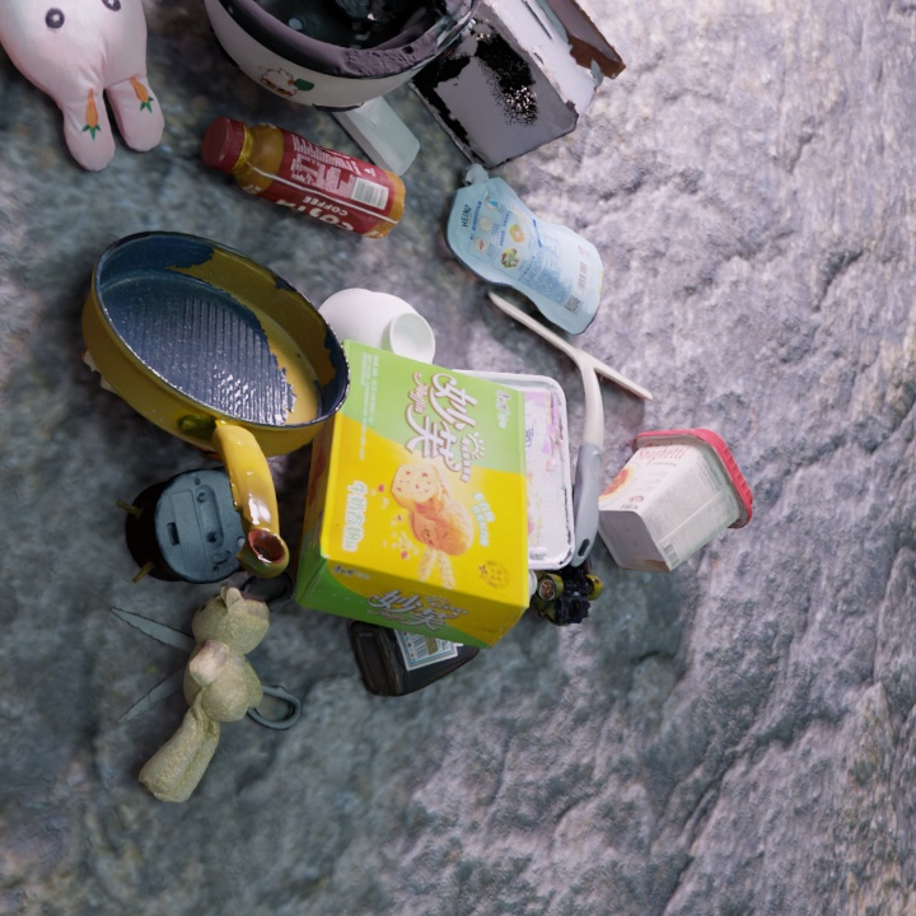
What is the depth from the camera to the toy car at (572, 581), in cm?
109.1
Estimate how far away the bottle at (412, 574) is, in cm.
92.6
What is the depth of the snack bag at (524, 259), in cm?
112.4
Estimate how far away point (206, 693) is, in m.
0.793
